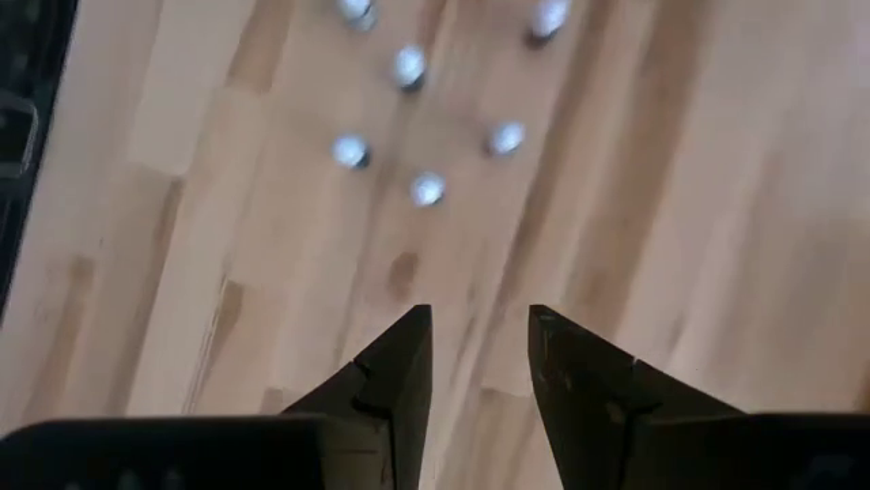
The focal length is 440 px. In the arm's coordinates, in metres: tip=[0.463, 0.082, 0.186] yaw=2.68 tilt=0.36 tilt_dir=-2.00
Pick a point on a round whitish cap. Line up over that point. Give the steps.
Round whitish cap: at (409, 68)
Where the gripper would land: (461, 272)
Offset right in the picture ~ -0.032 m
Offset up in the picture ~ 0.119 m
Picture right, in the arm's axes = (cos(yaw), sin(yaw)) = (cos(2.68), sin(2.68)) = (-0.895, 0.445)
Picture up, in the arm's axes = (-sin(yaw), cos(yaw)) = (-0.445, -0.895)
Move = offset right * picture right + offset up * picture up = -0.032 * (-0.895, 0.445) + 0.119 * (-0.445, -0.895) = (-0.024, -0.121) m
Target = tip + move = (0.463, 0.082) + (-0.024, -0.121) = (0.439, -0.039) m
Distance to move = sqrt((-0.024)**2 + (-0.121)**2) = 0.123 m
Lined up before moving (within 0.02 m)? 0.123 >= 0.02, so no
